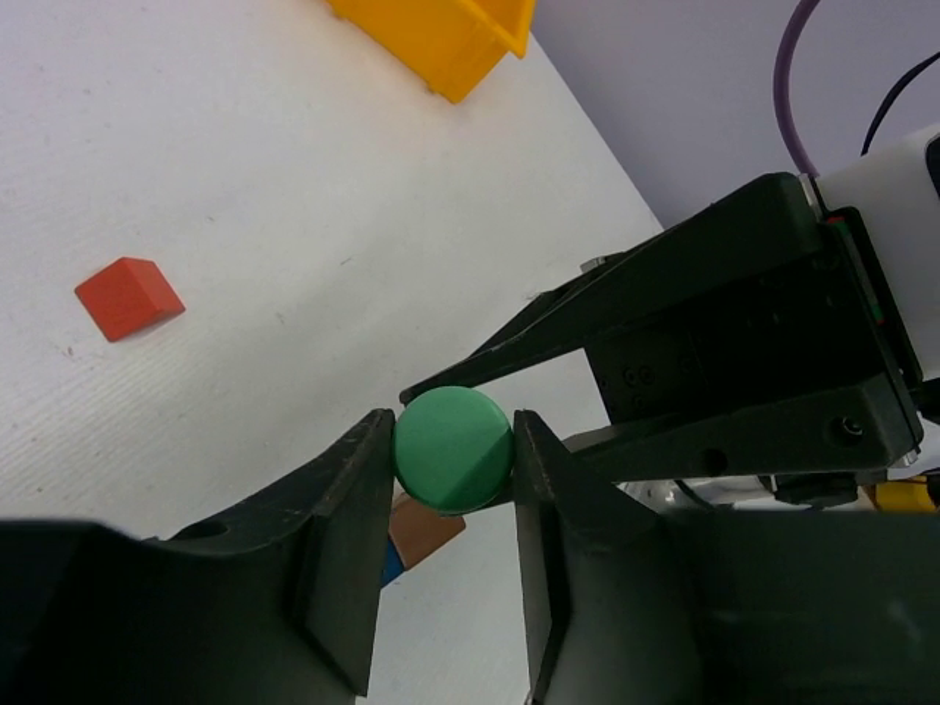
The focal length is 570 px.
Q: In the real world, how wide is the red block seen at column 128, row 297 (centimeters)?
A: That'd be about 3.7 cm.
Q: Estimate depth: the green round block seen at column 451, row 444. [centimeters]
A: It's 13.8 cm away.
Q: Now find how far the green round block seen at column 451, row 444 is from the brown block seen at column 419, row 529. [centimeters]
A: Around 17.0 cm.
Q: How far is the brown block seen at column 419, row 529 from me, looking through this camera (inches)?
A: Close to 11.5 in.
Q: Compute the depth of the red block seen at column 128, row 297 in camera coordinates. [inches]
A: It's 10.4 in away.
